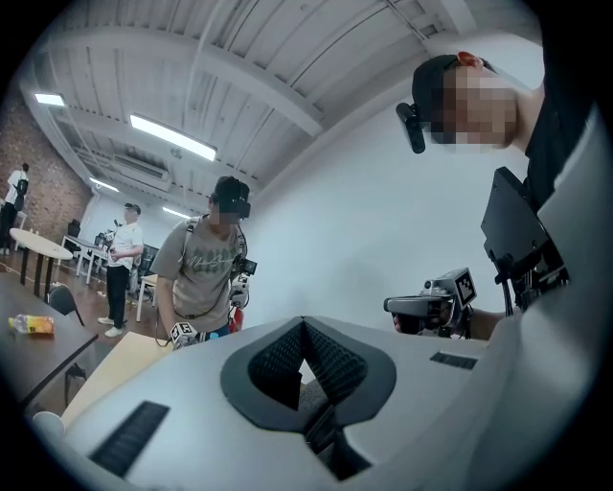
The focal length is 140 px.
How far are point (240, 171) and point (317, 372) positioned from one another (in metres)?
3.300

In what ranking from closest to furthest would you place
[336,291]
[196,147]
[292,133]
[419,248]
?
[419,248]
[336,291]
[196,147]
[292,133]

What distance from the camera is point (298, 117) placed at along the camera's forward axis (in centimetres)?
125.8

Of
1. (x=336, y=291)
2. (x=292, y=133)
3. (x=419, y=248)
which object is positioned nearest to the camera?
(x=419, y=248)

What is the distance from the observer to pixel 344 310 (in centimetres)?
75.0

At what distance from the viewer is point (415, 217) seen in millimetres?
614

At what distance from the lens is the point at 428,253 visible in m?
0.526

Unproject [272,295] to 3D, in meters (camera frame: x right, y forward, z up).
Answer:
(-0.332, 1.340, -0.502)

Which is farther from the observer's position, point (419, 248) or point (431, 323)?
point (419, 248)

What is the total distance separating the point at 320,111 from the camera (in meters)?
1.378

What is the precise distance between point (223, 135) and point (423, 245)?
281.8 centimetres

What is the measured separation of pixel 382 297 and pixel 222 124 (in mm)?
2750

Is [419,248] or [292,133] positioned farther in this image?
[292,133]

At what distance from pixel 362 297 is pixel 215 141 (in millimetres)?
2959

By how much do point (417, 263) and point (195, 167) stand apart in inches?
133.26

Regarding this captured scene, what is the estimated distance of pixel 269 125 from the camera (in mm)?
1625

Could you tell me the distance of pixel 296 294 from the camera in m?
1.086

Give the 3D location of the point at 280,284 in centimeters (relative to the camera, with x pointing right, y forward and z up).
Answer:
(-24.4, 129.5, -37.0)

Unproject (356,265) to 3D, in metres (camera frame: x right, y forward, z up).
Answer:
(0.284, 0.788, -0.118)

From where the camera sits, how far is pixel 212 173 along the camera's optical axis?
91.50 inches

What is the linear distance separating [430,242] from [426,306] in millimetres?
510

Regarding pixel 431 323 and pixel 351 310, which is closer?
pixel 431 323

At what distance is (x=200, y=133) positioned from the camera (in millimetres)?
1700
